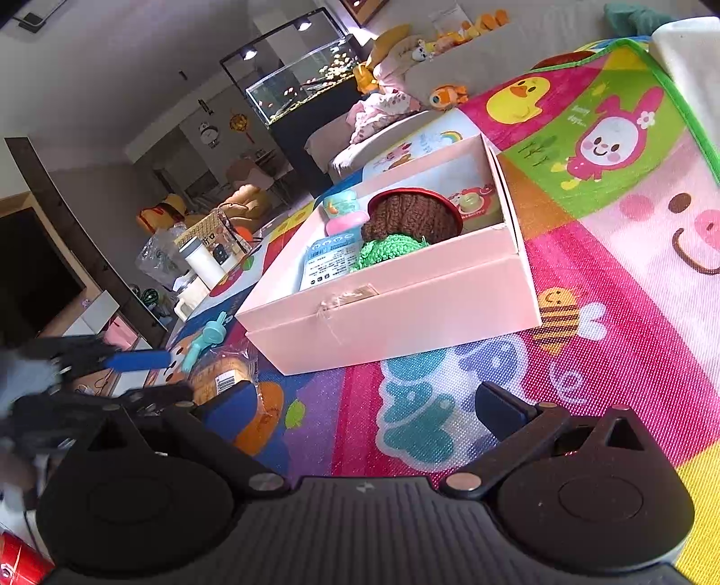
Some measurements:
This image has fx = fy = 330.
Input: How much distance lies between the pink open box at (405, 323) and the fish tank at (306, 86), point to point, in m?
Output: 2.654
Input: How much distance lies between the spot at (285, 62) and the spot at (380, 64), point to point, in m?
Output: 2.141
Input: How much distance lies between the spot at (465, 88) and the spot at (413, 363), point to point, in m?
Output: 1.490
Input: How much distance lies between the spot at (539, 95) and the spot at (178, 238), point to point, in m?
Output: 1.100
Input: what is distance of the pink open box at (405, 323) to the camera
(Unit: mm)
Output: 192
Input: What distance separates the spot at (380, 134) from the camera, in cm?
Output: 161.9
